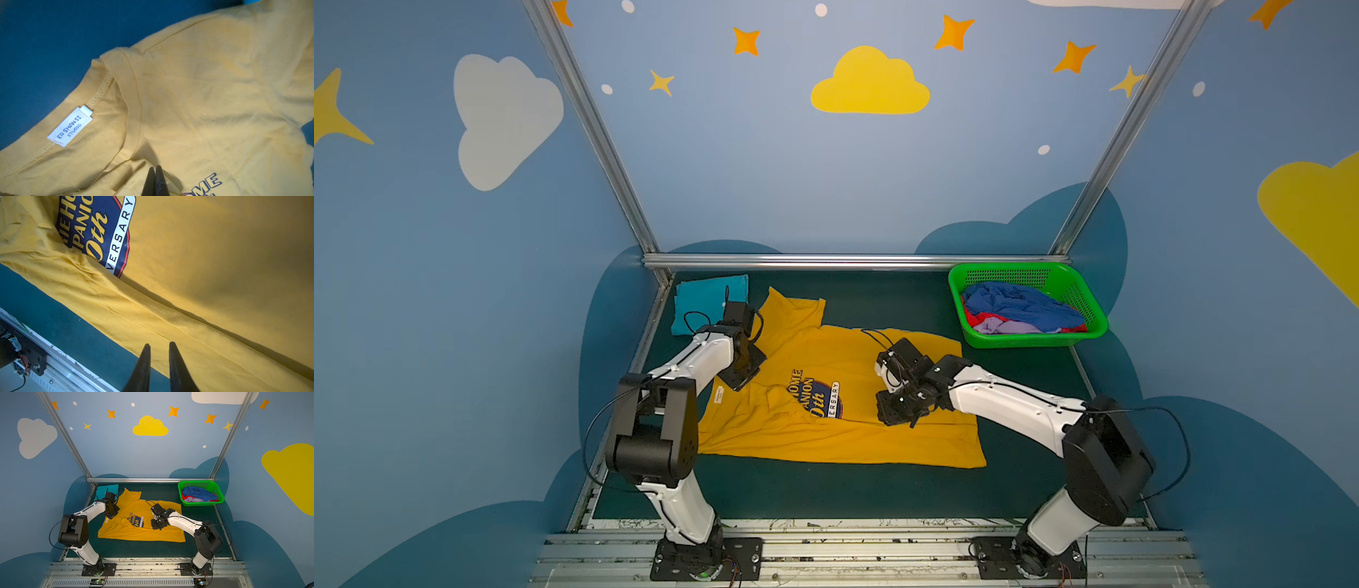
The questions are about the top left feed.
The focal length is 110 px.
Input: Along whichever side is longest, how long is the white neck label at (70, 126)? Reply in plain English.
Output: The real-world length of the white neck label at (70, 126) comes to approximately 46 mm.
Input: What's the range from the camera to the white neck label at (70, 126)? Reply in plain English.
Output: The depth at the white neck label at (70, 126) is 107 mm.
